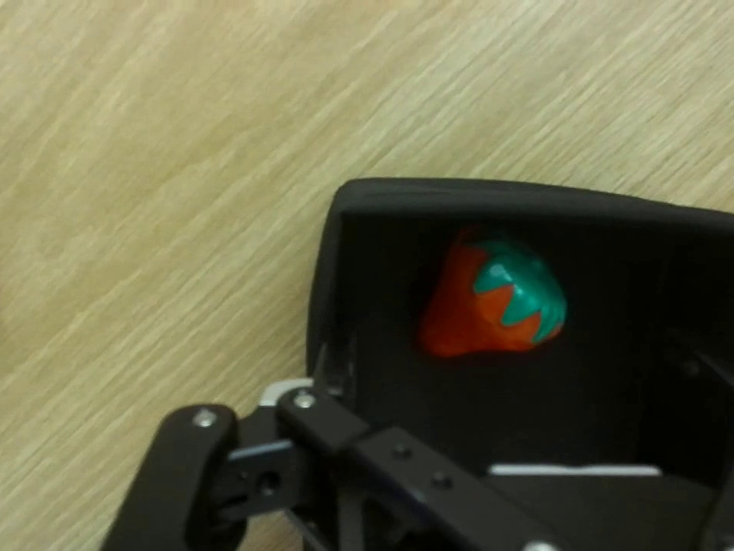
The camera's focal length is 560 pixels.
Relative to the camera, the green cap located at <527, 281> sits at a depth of 7 in.
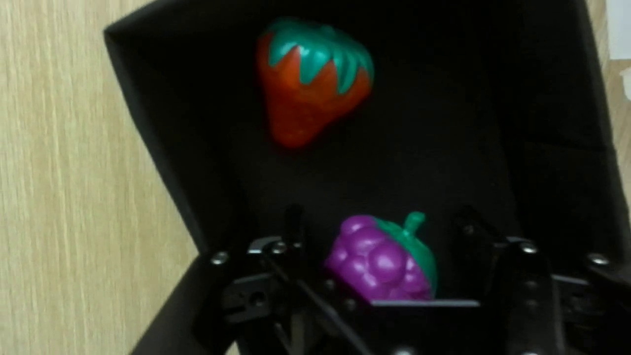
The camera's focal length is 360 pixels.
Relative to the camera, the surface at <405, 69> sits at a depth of 6 in.
